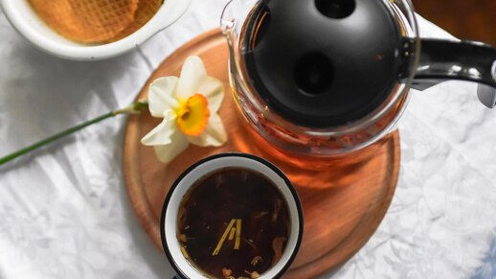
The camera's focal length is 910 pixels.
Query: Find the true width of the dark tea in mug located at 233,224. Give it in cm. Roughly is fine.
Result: I'd say 8 cm.
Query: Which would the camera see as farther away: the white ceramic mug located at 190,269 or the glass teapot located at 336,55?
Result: My answer is the white ceramic mug.
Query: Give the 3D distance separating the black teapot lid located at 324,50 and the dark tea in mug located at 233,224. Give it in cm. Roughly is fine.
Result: They're about 18 cm apart.
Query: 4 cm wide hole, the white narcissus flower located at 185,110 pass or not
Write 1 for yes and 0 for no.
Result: 0
